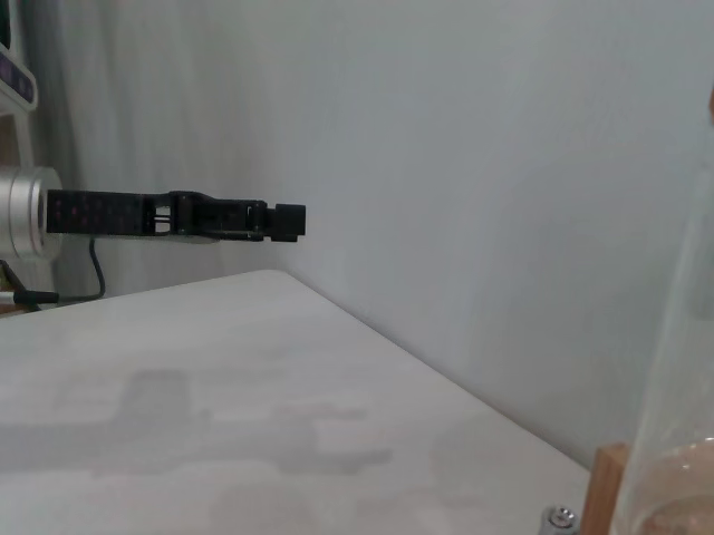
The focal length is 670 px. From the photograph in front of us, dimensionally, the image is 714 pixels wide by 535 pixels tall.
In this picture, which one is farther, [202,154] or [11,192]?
[202,154]

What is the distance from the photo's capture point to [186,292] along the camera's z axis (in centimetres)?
81.6

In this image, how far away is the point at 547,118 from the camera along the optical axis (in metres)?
0.52

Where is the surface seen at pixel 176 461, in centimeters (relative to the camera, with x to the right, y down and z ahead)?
(-14.5, 14.9, 52.5)

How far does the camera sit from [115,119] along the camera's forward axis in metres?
1.23

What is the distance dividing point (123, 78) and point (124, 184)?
0.666 feet

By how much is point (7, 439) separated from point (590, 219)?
48.6 centimetres

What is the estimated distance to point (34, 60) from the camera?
1.56 m

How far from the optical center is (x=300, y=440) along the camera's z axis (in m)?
0.56

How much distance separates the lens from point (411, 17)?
1.994 ft

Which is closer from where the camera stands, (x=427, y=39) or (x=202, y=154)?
(x=427, y=39)

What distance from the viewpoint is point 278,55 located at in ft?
2.57

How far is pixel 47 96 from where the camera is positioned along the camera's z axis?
1533 mm

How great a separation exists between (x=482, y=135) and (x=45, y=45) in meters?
1.25

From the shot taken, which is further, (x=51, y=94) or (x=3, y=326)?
(x=51, y=94)

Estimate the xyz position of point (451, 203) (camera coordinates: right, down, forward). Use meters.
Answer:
(0.079, -0.060, 0.615)

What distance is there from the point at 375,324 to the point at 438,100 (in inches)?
10.34

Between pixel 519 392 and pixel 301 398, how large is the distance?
19.4 cm

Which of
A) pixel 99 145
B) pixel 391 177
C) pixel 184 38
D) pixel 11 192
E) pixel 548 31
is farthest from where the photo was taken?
pixel 99 145

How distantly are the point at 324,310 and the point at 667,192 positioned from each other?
16.72 inches

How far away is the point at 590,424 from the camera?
1.786ft

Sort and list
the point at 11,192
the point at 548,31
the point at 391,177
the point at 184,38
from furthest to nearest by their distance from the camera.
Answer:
the point at 184,38
the point at 391,177
the point at 548,31
the point at 11,192

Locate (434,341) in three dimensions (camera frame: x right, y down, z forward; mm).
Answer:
(70, 72, 673)
